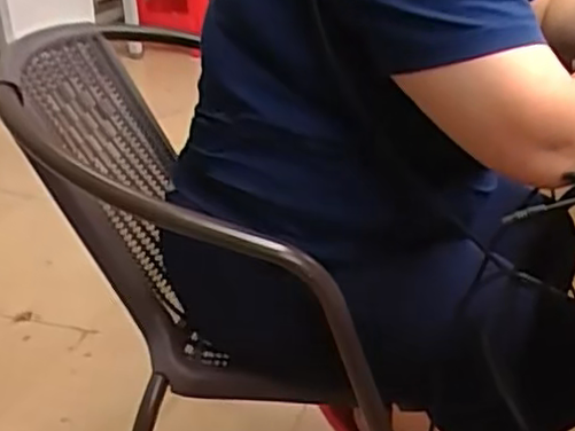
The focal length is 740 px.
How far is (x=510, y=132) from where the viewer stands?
0.618 meters

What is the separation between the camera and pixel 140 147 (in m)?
1.093

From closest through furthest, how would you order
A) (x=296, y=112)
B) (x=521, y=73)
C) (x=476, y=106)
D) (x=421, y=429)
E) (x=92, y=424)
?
(x=521, y=73) < (x=476, y=106) < (x=296, y=112) < (x=421, y=429) < (x=92, y=424)

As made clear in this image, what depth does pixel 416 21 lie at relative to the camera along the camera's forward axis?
0.605m

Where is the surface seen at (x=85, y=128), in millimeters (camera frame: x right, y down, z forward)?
(-251, -111, 1010)

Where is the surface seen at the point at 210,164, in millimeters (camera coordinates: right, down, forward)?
(-81, -56, 842)

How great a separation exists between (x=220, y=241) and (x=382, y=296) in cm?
21.0

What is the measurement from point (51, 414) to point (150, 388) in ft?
2.477

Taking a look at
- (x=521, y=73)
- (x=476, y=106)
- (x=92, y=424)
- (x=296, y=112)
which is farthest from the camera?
(x=92, y=424)

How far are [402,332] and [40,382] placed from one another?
111.2cm

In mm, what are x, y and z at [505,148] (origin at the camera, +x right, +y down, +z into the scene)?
(194, -60, 642)

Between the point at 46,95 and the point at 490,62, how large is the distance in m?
0.594

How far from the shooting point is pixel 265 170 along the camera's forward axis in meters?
0.788

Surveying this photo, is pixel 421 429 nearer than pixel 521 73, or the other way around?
pixel 521 73

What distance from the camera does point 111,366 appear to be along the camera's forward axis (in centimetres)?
162.7

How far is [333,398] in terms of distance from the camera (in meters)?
0.862

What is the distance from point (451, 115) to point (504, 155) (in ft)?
0.212

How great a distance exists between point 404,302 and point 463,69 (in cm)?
33.9

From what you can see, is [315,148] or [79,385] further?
[79,385]

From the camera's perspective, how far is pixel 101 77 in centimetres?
108.9

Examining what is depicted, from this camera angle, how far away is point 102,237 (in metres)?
0.923

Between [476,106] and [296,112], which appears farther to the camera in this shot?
[296,112]

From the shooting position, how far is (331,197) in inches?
29.53
